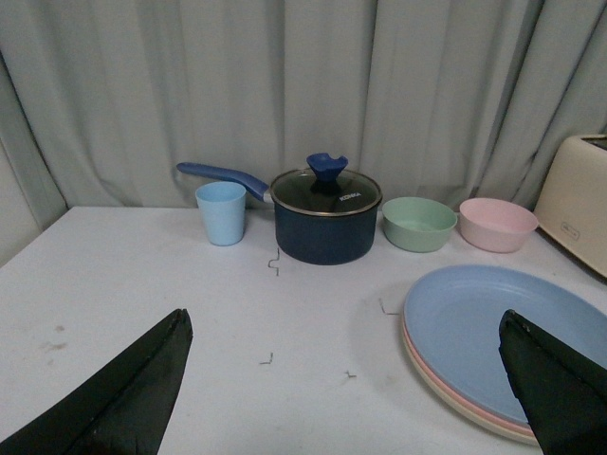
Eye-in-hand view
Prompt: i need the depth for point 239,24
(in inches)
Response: 20.5 inches

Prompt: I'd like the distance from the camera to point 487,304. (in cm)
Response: 47.6 centimetres

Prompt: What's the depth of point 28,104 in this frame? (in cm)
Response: 58.0 centimetres

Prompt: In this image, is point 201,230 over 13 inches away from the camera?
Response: yes

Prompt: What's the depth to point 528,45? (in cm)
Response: 54.9 centimetres

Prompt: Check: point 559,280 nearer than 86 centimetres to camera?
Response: yes

